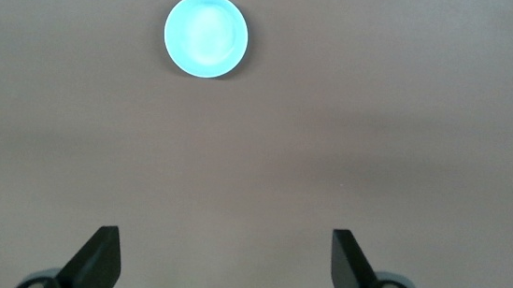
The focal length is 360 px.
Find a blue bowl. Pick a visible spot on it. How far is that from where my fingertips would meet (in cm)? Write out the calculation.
Where the fingertips would meet: pixel (229, 237), depth ≈ 16.4 cm
Blue bowl: pixel (206, 35), depth ≈ 55.9 cm
Forward = object depth - fingertip depth = 55.9 - 16.4 = 39.5 cm
Right of the fingertips ≈ -6.1 cm
Down from the fingertips ≈ -16.8 cm
Straight-line distance = √(forward² + right² + down²) = √(39.5² + (-6.1)² + (-16.8)²) = 43.4 cm
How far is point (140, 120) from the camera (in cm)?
59.2
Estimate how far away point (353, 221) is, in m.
0.65
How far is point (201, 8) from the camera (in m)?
0.55
